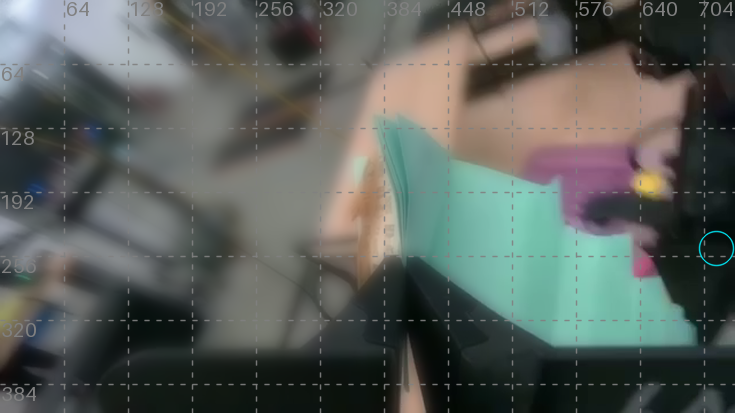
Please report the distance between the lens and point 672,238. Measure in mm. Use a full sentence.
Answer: The distance from the camera to point 672,238 is 268 millimetres.
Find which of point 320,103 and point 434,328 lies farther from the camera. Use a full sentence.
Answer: Between point 320,103 and point 434,328, the one lying at greater depth is point 320,103.
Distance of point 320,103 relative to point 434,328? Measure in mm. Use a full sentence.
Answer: Measured point to point, point 434,328 and point 320,103 are 3688 millimetres apart.
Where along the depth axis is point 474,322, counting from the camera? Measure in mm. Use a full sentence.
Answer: The camera sees point 474,322 at a depth of 66 millimetres.
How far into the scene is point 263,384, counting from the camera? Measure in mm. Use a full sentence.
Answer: From where the picture was taken, point 263,384 is about 36 millimetres away.
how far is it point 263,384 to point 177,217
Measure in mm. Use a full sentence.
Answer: The segment joining point 263,384 and point 177,217 has a length of 4112 millimetres.
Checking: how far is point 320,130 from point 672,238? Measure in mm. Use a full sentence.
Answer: The straight-line distance between point 320,130 and point 672,238 is 3260 millimetres.
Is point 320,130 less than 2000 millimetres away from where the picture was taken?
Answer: no
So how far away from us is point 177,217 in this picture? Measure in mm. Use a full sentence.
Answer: Point 177,217 is at a depth of 3677 millimetres.
